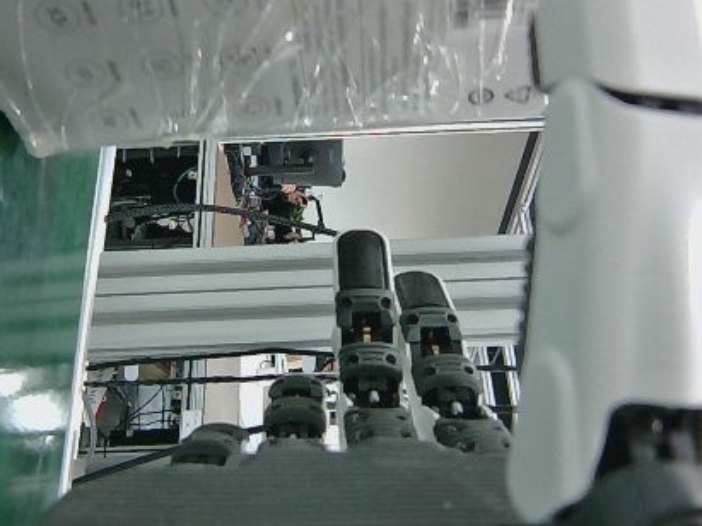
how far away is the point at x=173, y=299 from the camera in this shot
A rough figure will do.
Approximately 46 cm.

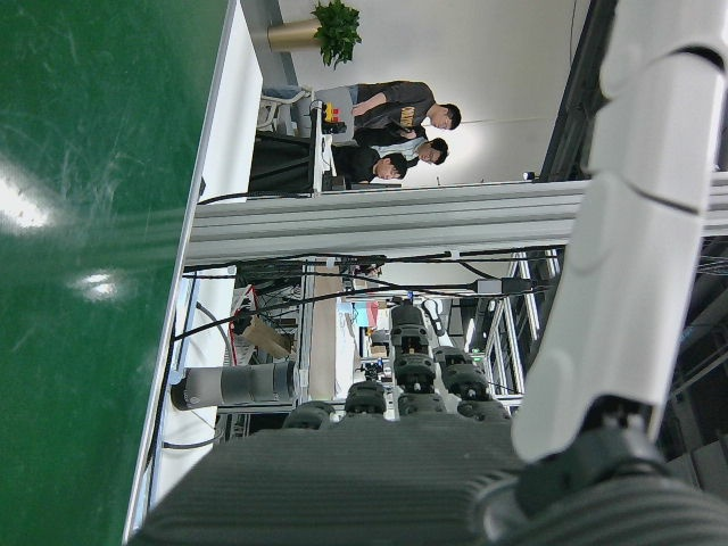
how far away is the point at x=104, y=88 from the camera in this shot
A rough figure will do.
Approximately 27 cm.

